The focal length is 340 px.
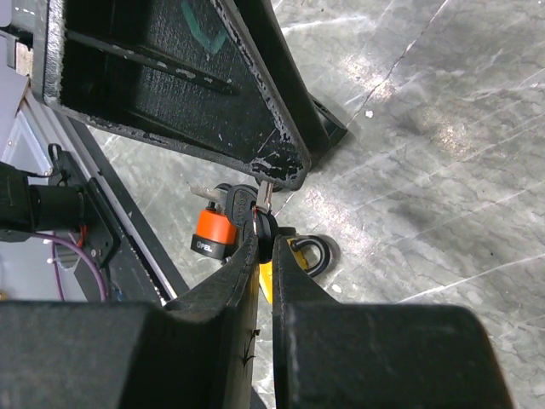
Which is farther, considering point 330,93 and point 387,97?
point 330,93

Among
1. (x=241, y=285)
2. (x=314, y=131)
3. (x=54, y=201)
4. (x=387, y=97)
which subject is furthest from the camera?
(x=54, y=201)

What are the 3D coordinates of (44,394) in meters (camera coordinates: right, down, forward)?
(-0.020, 0.017, 0.029)

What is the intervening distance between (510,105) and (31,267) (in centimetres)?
70.1

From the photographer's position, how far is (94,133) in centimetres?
48.3

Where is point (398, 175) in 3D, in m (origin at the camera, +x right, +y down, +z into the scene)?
(0.090, -0.020, 0.250)

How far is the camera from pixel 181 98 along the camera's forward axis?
0.352 ft

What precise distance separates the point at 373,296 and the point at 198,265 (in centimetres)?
18.9

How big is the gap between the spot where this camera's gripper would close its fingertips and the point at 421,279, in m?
0.146

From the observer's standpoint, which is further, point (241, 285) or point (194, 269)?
point (194, 269)

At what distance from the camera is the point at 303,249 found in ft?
0.953

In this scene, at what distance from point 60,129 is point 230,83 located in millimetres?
556

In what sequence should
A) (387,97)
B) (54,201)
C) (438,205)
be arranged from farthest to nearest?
(54,201), (387,97), (438,205)

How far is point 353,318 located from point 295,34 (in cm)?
31.6

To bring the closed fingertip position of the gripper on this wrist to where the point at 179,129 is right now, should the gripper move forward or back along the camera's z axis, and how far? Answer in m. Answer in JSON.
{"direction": "back", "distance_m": 0.038}

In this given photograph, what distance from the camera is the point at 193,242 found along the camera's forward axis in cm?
33.3

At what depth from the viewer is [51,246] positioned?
524 mm

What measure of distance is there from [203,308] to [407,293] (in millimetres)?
208

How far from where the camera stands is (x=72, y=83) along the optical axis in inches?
3.96

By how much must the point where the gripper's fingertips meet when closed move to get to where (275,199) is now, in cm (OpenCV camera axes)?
(0.2, -2.1, 16.0)

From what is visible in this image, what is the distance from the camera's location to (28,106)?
601 millimetres

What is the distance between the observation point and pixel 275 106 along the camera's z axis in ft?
0.337

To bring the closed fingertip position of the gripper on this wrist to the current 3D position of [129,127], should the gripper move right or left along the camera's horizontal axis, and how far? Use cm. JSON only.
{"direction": "left", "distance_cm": 4.3}

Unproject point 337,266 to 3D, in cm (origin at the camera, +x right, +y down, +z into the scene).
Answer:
(4.8, 5.2, 27.5)

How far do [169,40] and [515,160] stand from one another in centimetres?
21.6

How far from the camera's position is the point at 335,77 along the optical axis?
0.921ft

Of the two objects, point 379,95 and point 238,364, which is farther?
point 379,95
